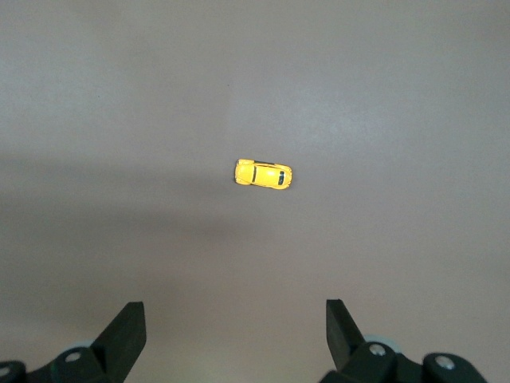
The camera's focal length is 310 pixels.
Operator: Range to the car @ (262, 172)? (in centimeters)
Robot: 55.1 centimeters or so.
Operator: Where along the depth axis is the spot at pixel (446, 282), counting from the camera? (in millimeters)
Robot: Looks like 606 millimeters.
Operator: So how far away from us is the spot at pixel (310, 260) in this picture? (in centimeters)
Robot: Around 61.2 centimeters.
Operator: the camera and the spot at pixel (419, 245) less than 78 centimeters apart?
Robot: Yes.
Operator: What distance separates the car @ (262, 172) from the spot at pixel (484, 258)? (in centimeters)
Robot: Best guess: 46.4 centimeters.
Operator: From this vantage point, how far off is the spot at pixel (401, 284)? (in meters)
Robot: Looks like 0.610 meters.
